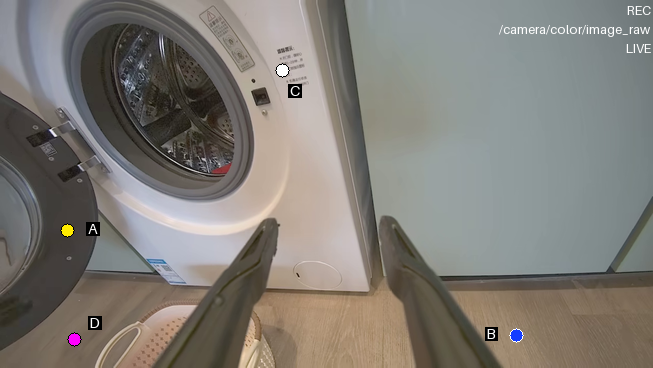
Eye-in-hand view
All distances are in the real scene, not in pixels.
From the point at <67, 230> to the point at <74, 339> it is 0.47 m.
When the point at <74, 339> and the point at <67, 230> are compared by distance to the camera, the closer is the point at <67, 230>.
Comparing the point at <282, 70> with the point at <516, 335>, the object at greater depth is the point at <516, 335>.
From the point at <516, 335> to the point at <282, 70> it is 0.61 m.
